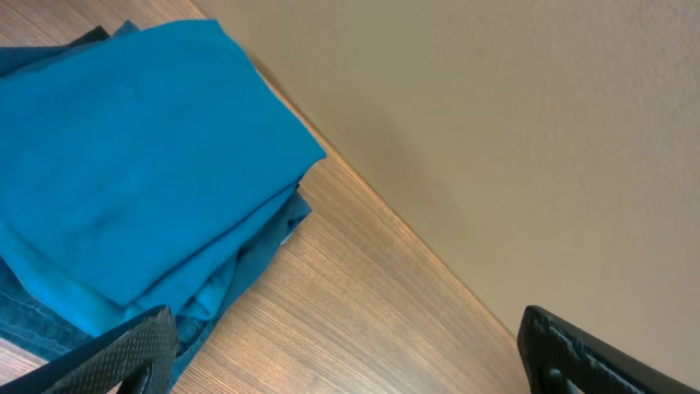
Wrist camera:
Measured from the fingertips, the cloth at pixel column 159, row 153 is 0.220m away.
